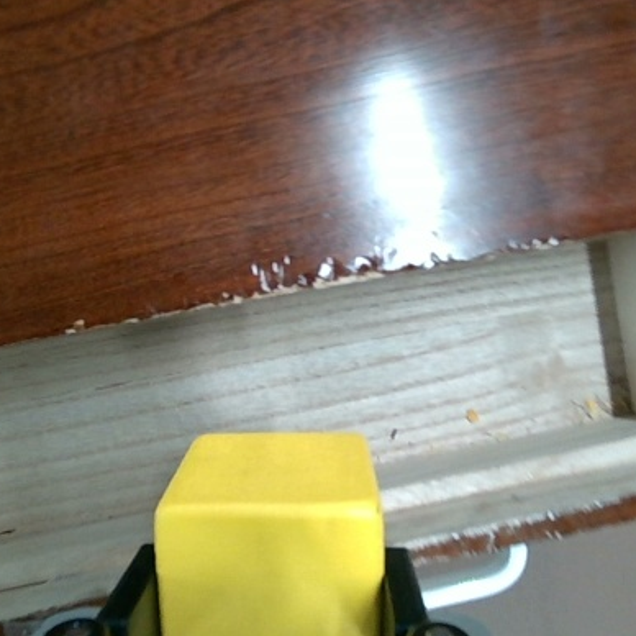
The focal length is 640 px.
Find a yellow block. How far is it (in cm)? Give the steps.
Pixel: (271, 536)
Opposite edges: (158, 567), (382, 567)
Apparent size = 382 - 158 = 224 px
Real size ≈ 4.9 cm
Depth = focal length * real size / apparent size = 640 * 4.9 / 224 = 14.0 cm
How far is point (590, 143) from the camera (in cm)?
19.3
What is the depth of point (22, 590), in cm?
23.0
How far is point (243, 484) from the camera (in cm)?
14.9
